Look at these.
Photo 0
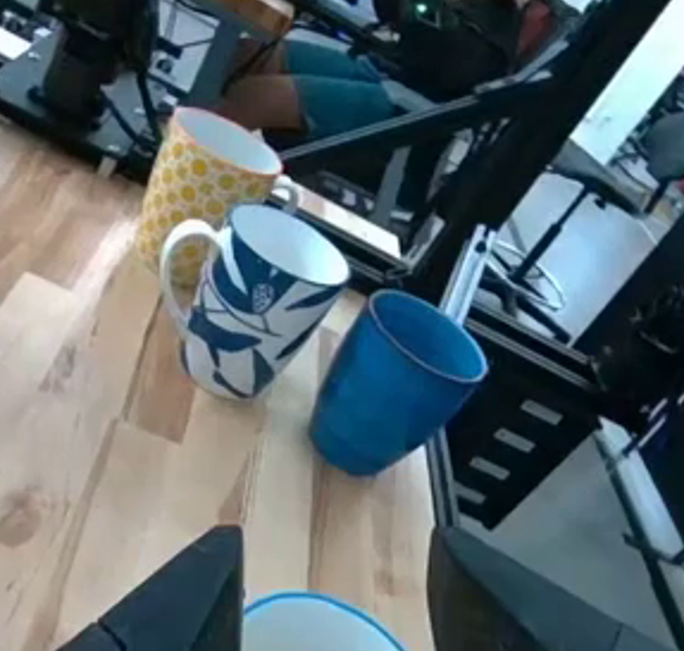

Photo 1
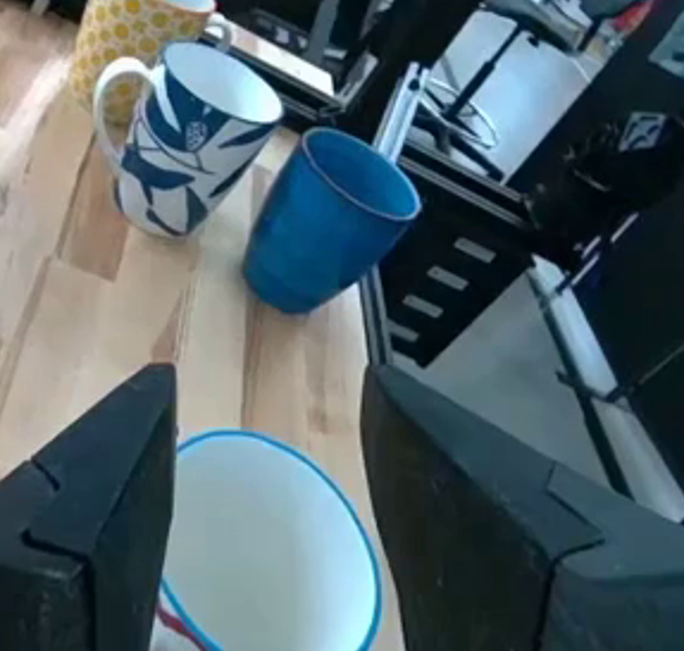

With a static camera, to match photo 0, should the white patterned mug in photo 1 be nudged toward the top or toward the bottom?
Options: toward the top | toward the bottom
toward the bottom
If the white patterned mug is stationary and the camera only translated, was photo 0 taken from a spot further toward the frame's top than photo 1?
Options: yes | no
yes
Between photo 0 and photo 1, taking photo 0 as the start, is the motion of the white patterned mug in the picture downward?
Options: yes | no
no
